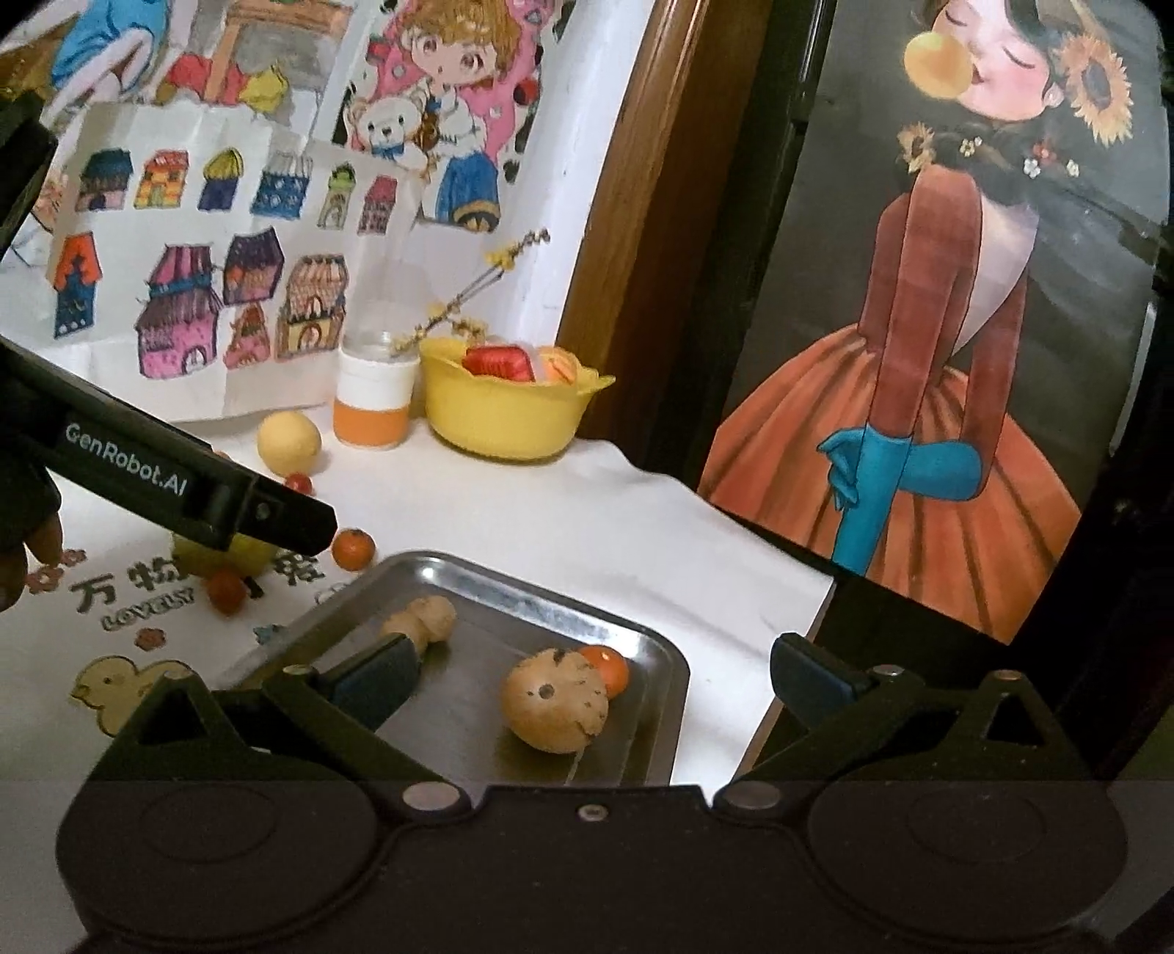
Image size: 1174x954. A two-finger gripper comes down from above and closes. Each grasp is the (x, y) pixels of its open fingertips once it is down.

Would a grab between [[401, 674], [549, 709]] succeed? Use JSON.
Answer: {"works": false, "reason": "finger_hits_object"}

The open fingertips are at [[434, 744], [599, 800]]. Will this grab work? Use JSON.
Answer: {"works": false, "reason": "misses"}

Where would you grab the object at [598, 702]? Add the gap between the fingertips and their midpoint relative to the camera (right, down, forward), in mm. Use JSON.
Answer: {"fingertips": [[461, 688], [637, 738]], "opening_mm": 90, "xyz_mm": [-21, 101, 253]}

